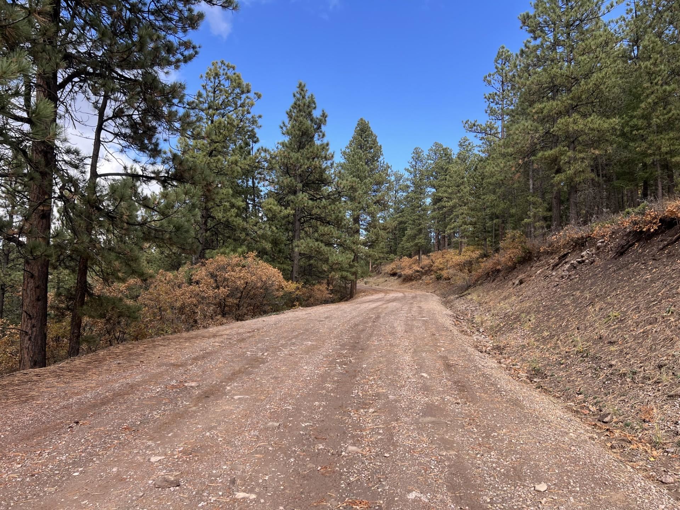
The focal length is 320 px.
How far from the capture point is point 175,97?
6371mm

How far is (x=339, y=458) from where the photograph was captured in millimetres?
2885

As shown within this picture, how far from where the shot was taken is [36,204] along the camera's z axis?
17.4 feet

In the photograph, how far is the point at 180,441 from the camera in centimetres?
306

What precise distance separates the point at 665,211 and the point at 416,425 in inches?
310

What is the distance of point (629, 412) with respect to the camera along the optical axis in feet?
12.0

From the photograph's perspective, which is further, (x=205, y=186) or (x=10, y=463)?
(x=205, y=186)

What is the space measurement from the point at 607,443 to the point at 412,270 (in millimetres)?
30913

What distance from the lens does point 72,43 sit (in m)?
5.34

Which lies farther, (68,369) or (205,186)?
(205,186)

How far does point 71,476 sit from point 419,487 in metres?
2.73

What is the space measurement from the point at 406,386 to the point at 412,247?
3652 centimetres

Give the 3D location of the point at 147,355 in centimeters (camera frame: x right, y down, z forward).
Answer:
(-359, 187, 596)

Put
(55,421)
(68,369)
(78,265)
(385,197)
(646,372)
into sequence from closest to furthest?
(55,421), (646,372), (68,369), (78,265), (385,197)

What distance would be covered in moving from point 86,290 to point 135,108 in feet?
12.5

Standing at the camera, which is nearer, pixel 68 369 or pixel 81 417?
pixel 81 417

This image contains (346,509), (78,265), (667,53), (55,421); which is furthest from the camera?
(667,53)

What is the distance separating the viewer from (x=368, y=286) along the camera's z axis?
35750 mm

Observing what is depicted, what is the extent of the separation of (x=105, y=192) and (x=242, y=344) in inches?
150

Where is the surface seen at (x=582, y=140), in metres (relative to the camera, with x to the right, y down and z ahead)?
(10.04, -4.74, 13.23)

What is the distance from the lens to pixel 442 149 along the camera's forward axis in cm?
3725

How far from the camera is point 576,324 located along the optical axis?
6551 millimetres

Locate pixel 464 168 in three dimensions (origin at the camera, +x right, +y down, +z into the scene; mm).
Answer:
(11132, -7690, 28484)
